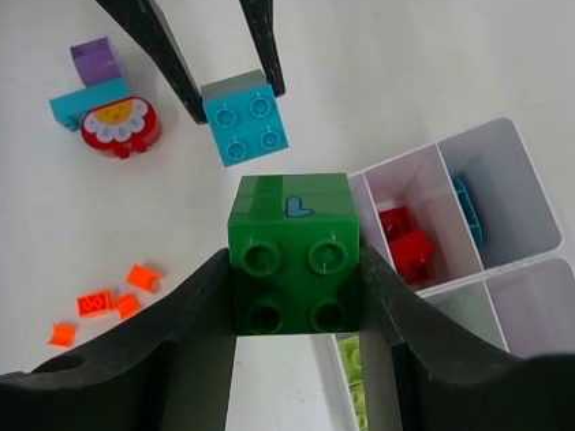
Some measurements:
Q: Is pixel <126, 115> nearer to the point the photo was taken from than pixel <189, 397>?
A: no
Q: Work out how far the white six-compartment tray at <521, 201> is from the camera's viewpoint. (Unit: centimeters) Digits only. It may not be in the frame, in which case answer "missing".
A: 35.6
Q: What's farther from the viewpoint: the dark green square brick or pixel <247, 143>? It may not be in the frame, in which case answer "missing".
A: pixel <247, 143>
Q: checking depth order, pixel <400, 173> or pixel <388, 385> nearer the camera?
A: pixel <388, 385>
